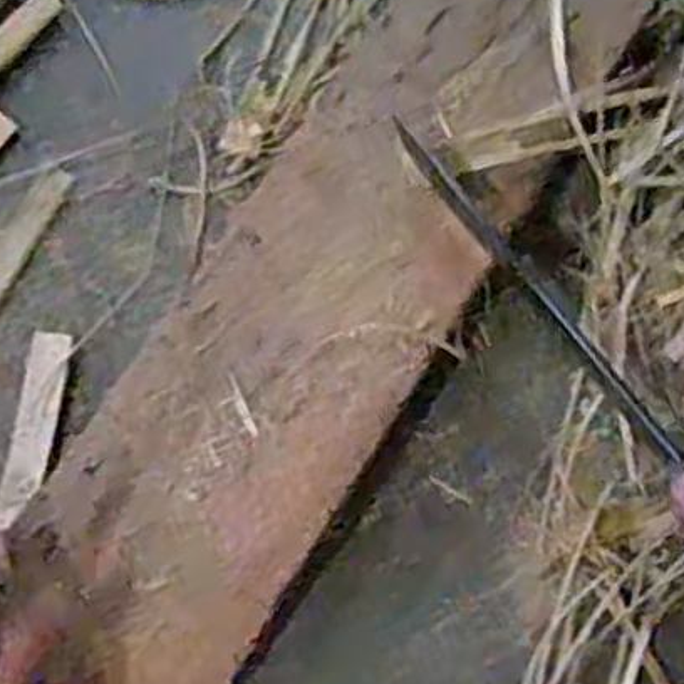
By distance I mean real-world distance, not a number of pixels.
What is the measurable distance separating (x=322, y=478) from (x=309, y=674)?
0.095 metres

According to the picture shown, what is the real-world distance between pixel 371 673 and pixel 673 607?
14.7cm

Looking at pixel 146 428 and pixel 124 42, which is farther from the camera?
pixel 124 42

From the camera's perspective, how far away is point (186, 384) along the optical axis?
51.2 centimetres

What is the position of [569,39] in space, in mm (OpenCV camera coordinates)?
(115, -153, 525)

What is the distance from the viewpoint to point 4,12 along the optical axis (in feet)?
1.964

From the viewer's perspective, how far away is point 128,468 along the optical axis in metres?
0.506

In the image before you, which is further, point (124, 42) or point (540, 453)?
point (124, 42)

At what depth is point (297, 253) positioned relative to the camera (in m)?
0.517

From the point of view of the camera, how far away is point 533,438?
1.793ft

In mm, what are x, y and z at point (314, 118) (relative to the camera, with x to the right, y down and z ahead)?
(-13, -112, 530)

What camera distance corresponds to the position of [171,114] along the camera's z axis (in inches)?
23.07

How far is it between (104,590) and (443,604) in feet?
0.520

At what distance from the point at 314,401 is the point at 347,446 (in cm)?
2.6

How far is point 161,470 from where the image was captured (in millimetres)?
506

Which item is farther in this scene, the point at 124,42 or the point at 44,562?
the point at 124,42

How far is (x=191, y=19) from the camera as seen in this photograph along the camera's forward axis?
600mm

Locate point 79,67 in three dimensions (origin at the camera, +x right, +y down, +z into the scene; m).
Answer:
(-0.144, -0.152, 0.595)

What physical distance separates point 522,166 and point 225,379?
17.6cm

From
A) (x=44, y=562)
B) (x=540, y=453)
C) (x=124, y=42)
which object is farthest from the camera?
(x=124, y=42)

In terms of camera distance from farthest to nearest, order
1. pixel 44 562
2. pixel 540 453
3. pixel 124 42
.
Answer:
pixel 124 42 > pixel 540 453 > pixel 44 562

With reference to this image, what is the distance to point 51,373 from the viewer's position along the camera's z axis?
0.557 metres

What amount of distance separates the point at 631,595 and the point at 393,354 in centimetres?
16.4
